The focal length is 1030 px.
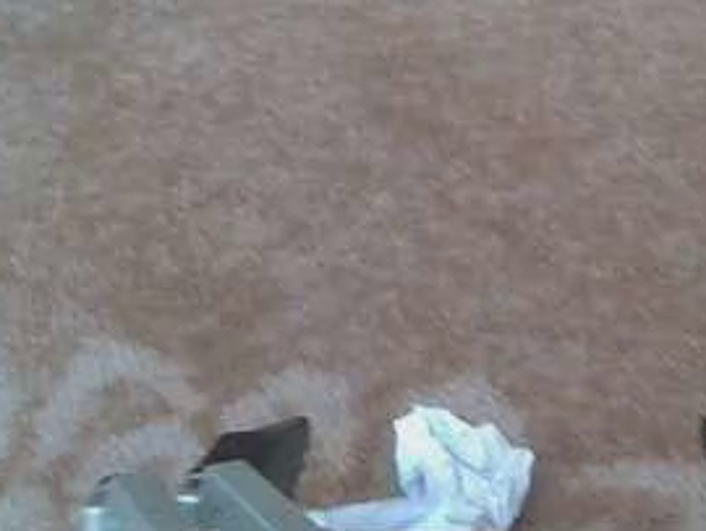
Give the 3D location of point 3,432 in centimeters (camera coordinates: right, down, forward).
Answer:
(-8.4, 4.0, 26.0)

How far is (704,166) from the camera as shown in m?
0.353

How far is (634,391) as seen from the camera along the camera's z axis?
26.8 cm

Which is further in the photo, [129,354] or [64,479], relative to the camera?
[129,354]

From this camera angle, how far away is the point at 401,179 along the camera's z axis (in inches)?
13.61

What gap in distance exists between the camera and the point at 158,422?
261 mm

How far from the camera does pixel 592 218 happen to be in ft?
1.077

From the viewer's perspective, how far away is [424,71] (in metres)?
0.405

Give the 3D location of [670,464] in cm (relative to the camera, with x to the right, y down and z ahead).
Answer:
(7.9, 4.9, 24.8)

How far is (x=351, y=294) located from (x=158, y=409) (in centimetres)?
6.6

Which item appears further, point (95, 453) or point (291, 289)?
point (291, 289)

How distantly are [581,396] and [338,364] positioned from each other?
0.065 m

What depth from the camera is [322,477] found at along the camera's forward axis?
24.4cm

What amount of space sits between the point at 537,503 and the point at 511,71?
0.215 m

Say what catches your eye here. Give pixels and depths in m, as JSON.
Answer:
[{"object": "small crumpled white scrap", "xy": [458, 466], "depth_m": 0.228}, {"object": "floor", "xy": [498, 74], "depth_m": 0.404}]

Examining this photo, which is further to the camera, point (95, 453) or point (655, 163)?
point (655, 163)

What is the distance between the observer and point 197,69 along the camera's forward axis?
40.5 centimetres

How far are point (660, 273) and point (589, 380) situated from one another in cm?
5.4
